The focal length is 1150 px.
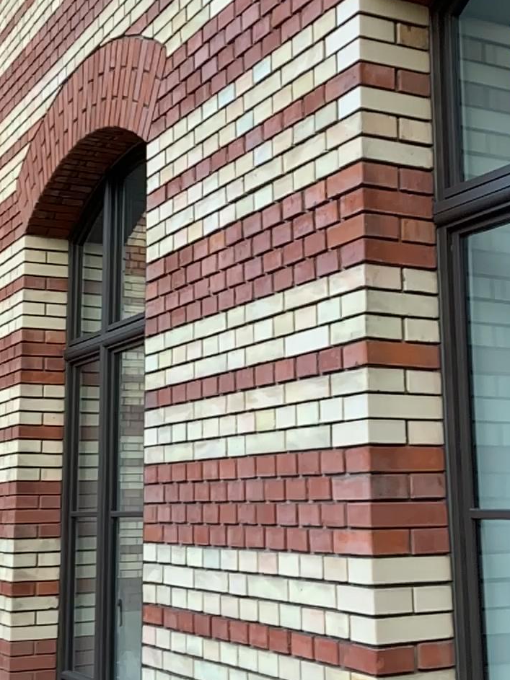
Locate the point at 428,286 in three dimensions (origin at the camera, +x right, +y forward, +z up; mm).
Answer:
(455, 2996, 140)

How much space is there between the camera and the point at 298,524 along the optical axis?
10.7 feet

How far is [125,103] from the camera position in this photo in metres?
4.85

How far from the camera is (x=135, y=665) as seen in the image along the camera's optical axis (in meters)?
4.40

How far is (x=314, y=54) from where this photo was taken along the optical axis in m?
3.33

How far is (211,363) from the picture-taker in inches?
151

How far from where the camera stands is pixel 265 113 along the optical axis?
11.8 feet

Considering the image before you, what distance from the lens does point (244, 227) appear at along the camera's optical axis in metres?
3.68

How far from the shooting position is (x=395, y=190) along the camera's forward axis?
3067mm

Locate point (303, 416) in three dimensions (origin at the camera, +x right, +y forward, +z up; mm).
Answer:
(139, 3274, -217)

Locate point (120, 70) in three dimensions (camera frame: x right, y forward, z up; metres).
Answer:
(-0.59, 4.92, 1.17)

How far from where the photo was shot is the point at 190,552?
393cm
